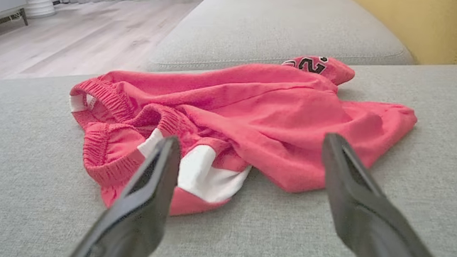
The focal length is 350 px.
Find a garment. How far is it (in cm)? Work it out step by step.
Pixel: (250, 114)
Edges: (84, 146), (412, 126)
Apparent size = √((412 - 84)² + (146 - 126)²) = 329 px
Actual size ≈ 27.9 cm
Depth = focal length × actual size / apparent size = 350 × 27.9 / 329 = 29.7 cm
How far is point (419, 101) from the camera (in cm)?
38.1
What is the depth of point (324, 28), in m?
0.760
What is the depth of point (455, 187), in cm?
25.9
